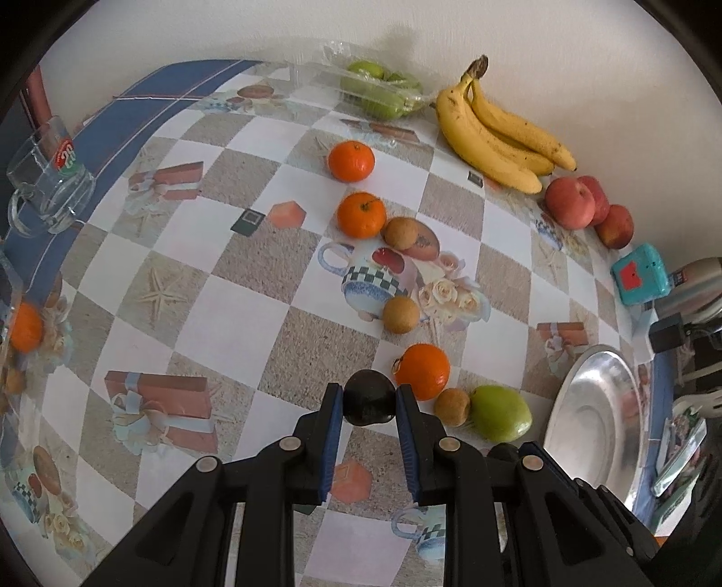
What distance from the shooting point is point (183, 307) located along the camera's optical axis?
6.55 inches

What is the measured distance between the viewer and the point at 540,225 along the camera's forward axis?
0.28m

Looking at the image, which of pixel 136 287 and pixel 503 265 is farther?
pixel 503 265

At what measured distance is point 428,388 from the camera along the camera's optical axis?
0.528 feet

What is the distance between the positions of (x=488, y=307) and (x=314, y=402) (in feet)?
0.52

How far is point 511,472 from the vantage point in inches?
2.60

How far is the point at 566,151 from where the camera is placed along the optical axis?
0.26 metres

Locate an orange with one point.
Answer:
[423,370]

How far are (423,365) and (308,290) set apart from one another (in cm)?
9.4

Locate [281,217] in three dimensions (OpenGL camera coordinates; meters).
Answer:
(-0.067, 0.080, -0.204)

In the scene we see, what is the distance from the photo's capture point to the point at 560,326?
0.24 meters

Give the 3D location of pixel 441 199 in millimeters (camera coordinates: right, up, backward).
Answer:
(74, 115, -245)

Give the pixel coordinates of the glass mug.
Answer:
[49, 180]

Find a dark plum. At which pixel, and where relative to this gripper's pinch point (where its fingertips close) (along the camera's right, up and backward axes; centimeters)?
[368,398], offset (0.1, 0.0, 1.2)

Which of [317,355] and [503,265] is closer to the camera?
[317,355]

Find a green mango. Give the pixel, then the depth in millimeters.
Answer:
(500, 412), 163 millimeters

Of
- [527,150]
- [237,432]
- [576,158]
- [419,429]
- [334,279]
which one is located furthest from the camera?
[576,158]

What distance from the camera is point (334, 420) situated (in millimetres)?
95

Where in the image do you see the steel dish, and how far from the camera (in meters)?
[591,420], 0.217 meters

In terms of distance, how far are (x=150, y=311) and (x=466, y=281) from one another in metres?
0.26

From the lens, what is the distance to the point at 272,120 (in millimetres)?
232

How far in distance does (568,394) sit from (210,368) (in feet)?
1.02

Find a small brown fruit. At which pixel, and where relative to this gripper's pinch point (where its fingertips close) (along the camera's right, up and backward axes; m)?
(452, 406), offset (0.057, -0.023, -0.038)
